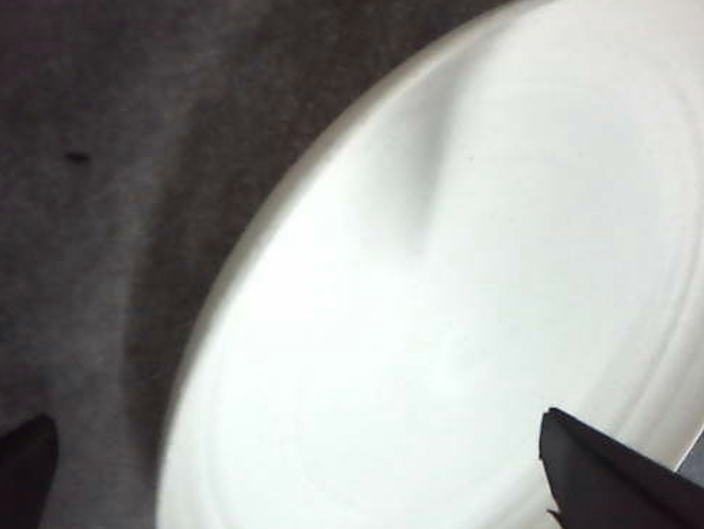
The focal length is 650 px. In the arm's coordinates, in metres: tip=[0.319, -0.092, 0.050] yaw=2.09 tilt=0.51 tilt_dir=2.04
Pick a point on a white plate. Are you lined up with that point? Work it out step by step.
White plate: pixel (513, 237)
Going straight down, the gripper lands at: (253, 373)
Offset right in the image ≈ 0.075 m
Offset up in the image ≈ 0.018 m
Image right, in the arm's axes = (cos(yaw), sin(yaw)) = (cos(2.09), sin(2.09)) = (-0.496, 0.868)
Image up, in the arm's axes = (-sin(yaw), cos(yaw)) = (-0.868, -0.496)
Move = offset right × image right + offset up × image up = 0.075 × (-0.496, 0.868) + 0.018 × (-0.868, -0.496) = (-0.053, 0.056) m
New position = tip + move = (0.319, -0.092) + (-0.053, 0.056) = (0.266, -0.036) m
Length of the move = √((-0.053)² + 0.056²) = 0.077 m
Lined up (within 0.02 m)? 0.077 ≥ 0.02, so no
